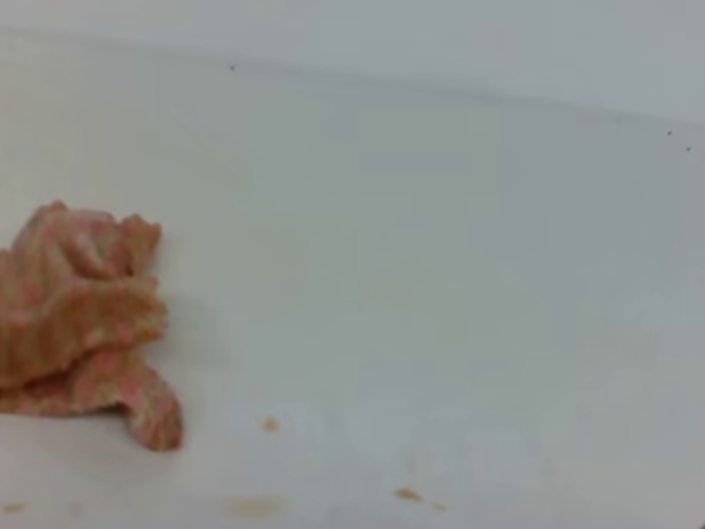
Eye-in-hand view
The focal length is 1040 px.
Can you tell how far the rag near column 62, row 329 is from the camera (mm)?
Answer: Looks like 354 millimeters.
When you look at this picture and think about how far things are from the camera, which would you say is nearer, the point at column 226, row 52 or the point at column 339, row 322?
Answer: The point at column 339, row 322 is the nearer one.
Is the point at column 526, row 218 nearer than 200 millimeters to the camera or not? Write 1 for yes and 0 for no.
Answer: 0
